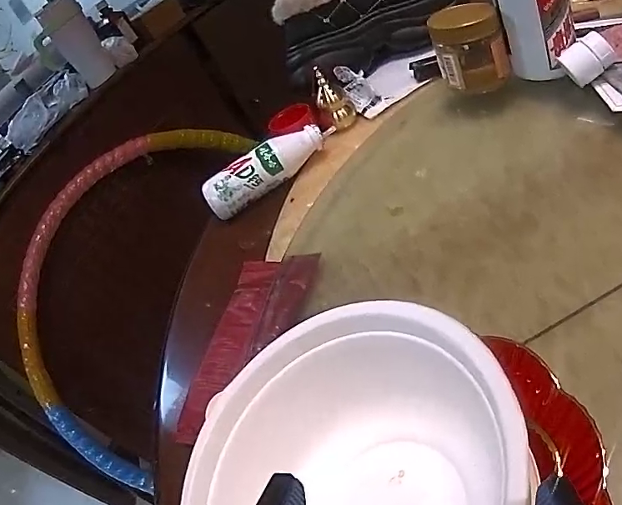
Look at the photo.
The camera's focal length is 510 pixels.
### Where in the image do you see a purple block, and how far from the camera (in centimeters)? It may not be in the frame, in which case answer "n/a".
n/a

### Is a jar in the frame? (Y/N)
Y.

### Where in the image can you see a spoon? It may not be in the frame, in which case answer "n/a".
n/a

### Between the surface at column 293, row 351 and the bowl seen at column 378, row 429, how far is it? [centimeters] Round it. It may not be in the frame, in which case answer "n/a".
Around 5 cm, point to point.

